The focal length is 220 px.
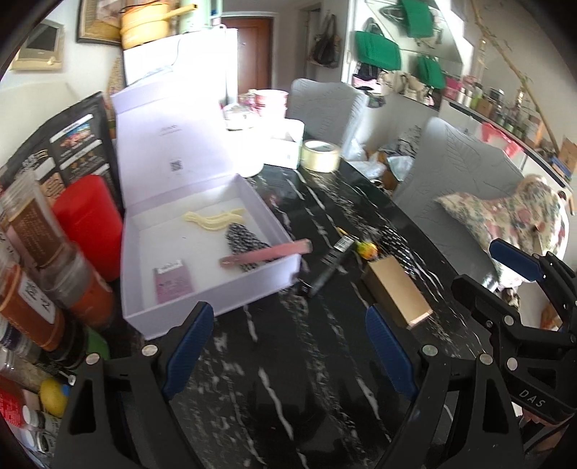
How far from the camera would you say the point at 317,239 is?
1.184ft

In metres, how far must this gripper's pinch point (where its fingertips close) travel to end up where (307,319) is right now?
0.147

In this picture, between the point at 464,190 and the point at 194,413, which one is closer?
the point at 194,413

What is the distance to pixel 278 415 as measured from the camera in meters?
0.180

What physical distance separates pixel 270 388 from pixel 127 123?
1.676 ft

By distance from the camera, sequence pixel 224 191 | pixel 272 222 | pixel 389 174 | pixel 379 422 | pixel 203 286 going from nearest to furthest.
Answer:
pixel 379 422
pixel 203 286
pixel 272 222
pixel 224 191
pixel 389 174

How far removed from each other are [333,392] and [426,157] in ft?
1.977

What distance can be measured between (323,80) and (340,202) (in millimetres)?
2250

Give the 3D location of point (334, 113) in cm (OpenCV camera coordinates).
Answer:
(15.8, -44.2, 64.6)

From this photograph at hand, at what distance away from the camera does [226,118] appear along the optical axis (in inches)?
15.06

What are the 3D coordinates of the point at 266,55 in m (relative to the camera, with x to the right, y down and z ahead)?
(-0.362, -3.227, 2.748)

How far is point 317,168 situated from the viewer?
1.697 ft

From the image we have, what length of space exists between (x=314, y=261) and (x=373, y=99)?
2.097m

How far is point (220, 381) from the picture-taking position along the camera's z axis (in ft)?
0.663

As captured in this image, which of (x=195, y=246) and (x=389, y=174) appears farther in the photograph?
(x=389, y=174)

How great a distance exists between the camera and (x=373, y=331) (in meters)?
0.101

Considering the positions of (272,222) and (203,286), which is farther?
(272,222)

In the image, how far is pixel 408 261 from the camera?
33.4 cm

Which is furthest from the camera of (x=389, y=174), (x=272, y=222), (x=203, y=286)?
(x=389, y=174)

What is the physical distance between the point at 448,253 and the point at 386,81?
195.4 cm

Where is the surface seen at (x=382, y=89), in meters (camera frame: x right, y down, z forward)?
(0.886, -1.445, 1.559)

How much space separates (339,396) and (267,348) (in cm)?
10.1

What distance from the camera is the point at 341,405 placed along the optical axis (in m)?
0.188

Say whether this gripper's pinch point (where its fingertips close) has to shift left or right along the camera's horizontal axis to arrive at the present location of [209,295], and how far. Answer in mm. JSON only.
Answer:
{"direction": "left", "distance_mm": 85}

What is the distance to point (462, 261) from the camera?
1.380ft

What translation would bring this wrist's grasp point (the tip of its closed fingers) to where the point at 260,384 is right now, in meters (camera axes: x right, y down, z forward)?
(-0.029, 0.118, 0.074)

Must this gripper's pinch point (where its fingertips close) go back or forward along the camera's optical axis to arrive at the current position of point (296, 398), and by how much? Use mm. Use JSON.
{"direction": "forward", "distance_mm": 64}
